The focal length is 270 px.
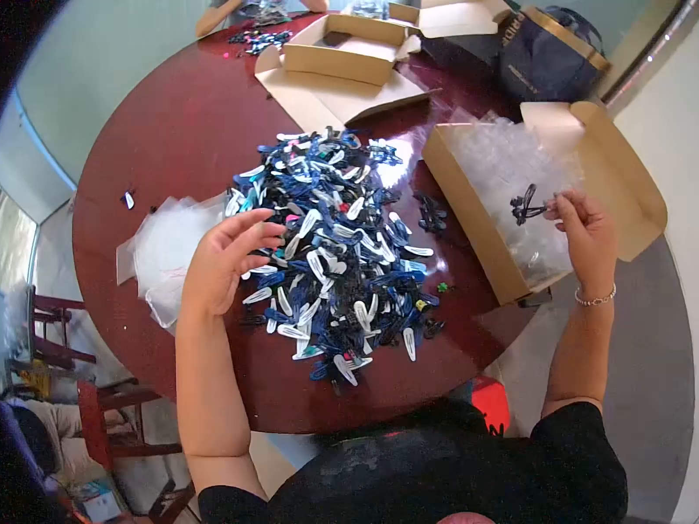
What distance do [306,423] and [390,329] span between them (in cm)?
19.3

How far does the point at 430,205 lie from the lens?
0.44m

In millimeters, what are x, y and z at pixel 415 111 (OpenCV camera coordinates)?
(129, -317, 486)

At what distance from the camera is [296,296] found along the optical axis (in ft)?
1.18

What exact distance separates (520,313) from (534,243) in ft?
0.46

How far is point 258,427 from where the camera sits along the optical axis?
35.3 cm

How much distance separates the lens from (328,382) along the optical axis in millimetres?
341

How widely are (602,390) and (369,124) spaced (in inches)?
24.08

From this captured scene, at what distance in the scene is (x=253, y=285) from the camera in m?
0.37

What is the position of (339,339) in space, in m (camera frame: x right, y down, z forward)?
(-0.014, 0.101, 0.344)

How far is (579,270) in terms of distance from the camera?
0.21 meters

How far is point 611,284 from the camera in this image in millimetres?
190

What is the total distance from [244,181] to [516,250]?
0.46 metres

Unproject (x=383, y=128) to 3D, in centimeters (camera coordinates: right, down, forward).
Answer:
(6.1, -26.8, 48.9)

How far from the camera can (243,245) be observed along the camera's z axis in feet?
0.86

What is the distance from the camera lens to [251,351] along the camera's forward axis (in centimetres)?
35.2
